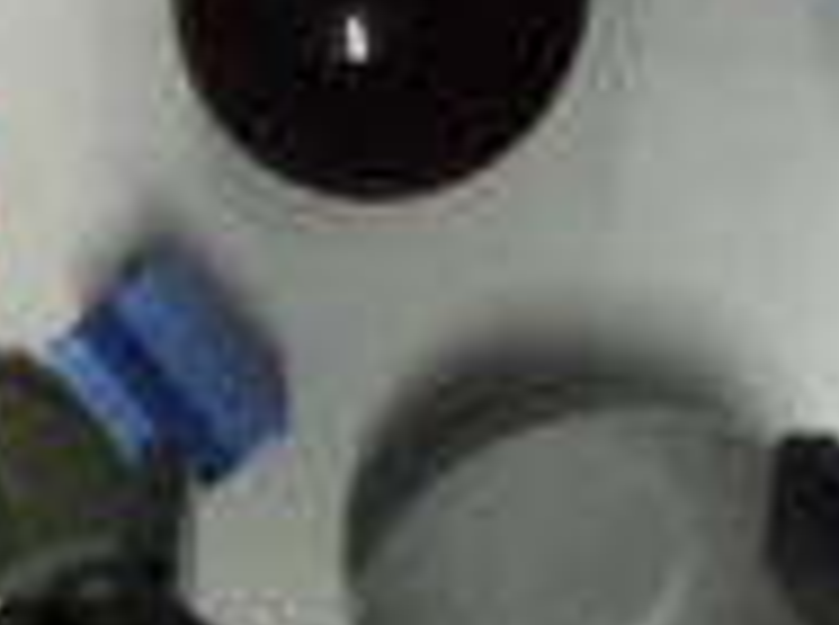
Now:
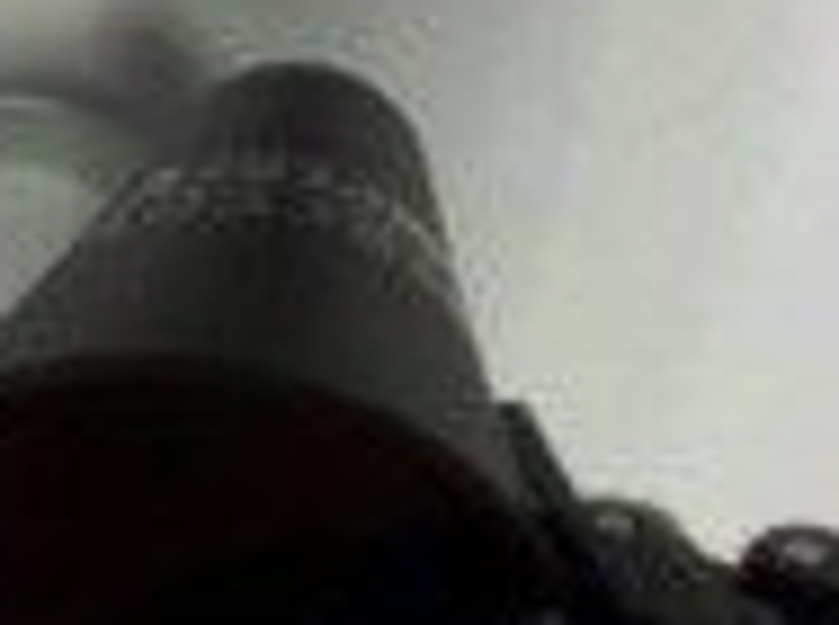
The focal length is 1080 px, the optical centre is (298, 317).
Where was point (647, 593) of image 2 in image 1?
on the gripper
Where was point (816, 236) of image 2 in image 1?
out of view
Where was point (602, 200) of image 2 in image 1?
out of view
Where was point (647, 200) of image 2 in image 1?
out of view
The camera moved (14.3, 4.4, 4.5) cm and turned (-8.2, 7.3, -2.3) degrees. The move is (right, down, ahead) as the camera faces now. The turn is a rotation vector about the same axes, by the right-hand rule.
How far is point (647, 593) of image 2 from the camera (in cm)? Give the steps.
In image 1: it moves with the camera, so can't triangulate
Depth ≈ 10.4 cm
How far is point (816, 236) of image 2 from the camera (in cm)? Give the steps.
In image 1: out of view, so can't triangulate
Depth ≈ 42.7 cm
